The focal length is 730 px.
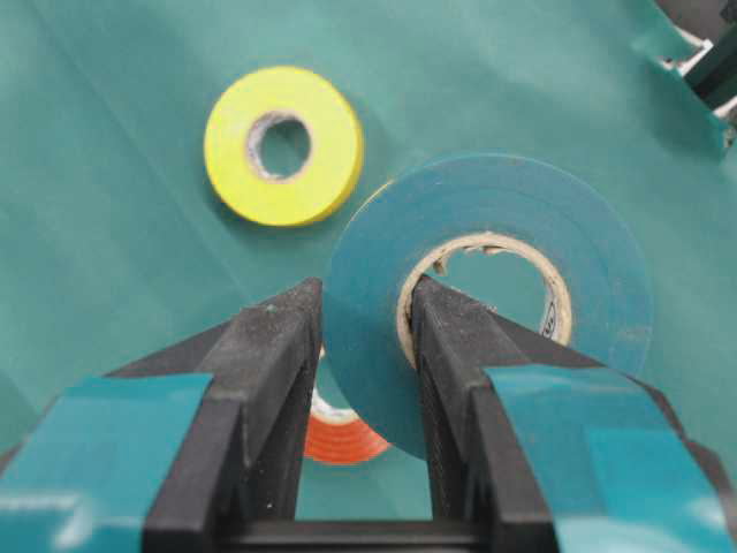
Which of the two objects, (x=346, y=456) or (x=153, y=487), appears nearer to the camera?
(x=153, y=487)

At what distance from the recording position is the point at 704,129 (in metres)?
0.329

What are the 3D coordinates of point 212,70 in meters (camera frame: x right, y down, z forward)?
(-0.075, -0.103, 0.375)

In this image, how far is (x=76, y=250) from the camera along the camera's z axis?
39.0 centimetres

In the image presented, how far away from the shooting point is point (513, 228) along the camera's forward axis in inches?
5.72

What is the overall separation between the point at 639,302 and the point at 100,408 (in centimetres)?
10.4

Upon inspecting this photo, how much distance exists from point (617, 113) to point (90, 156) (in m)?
0.267

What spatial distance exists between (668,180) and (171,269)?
24.6 centimetres

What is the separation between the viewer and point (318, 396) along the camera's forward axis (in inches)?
14.10

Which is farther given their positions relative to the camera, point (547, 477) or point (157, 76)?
point (157, 76)

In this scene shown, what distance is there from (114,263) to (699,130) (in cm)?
29.4

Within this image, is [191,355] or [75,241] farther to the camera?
[75,241]

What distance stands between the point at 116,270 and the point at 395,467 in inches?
6.95

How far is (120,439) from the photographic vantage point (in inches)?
3.27

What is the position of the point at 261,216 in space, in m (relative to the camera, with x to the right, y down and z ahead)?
(-0.046, -0.026, 0.351)

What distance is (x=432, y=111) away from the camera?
1.160 feet

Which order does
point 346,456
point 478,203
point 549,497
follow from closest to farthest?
point 549,497 → point 478,203 → point 346,456

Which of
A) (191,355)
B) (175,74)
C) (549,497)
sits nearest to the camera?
(549,497)

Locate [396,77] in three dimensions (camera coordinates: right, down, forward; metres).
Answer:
(0.019, -0.094, 0.357)

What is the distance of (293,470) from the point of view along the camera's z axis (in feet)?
0.438

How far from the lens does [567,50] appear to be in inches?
13.42

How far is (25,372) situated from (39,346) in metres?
0.017

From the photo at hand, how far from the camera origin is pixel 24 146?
395 millimetres
